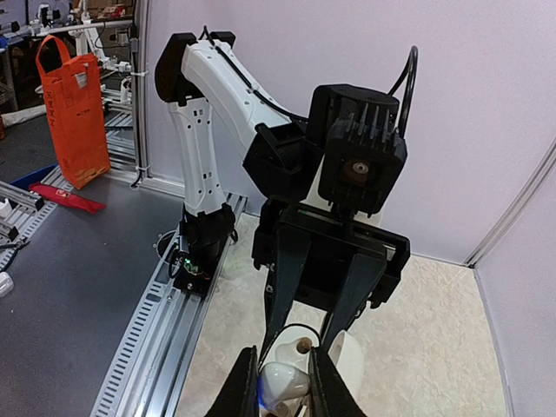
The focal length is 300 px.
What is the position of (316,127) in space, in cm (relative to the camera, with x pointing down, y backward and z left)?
(-6.8, -24.6, -3.2)

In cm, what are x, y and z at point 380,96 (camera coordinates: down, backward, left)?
(-8.9, -21.8, -8.1)

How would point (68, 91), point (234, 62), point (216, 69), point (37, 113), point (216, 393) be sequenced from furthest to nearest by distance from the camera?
point (37, 113)
point (68, 91)
point (216, 393)
point (234, 62)
point (216, 69)

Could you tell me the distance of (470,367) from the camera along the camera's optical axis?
0.511m

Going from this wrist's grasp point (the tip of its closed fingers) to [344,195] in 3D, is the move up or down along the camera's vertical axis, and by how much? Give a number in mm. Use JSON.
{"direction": "up", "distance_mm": 59}

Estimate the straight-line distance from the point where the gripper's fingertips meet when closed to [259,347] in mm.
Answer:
443

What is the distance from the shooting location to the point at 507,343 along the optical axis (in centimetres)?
54.8

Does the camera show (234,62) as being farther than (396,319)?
No

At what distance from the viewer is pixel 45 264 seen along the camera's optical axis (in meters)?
0.490

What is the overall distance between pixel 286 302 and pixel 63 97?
0.667m

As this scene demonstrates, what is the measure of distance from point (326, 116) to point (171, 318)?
44.7 centimetres

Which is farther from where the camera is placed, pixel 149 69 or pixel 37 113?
pixel 37 113

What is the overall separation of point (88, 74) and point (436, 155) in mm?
821

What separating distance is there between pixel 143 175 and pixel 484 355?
3.268 feet

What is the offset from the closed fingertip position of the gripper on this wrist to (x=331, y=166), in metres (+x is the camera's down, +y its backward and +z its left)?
(-0.072, -0.042, -0.023)

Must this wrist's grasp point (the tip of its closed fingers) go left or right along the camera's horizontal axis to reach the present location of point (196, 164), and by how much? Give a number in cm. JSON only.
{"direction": "left", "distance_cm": 13.3}

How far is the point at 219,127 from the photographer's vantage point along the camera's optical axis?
2.172 ft

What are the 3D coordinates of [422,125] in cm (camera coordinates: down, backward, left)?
(-17.8, -57.8, -31.3)

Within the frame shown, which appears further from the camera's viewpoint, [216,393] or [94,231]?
[94,231]

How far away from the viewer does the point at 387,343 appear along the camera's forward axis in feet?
1.767

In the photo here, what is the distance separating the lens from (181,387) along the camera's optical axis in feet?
1.320

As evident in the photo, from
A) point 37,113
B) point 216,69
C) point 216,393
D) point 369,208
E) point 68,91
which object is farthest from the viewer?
point 37,113

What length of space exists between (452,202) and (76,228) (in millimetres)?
936

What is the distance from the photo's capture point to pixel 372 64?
51.8cm

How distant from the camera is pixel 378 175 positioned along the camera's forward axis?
12.6 cm

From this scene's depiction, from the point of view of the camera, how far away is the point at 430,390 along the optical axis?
465 millimetres

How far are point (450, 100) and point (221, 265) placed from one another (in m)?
0.604
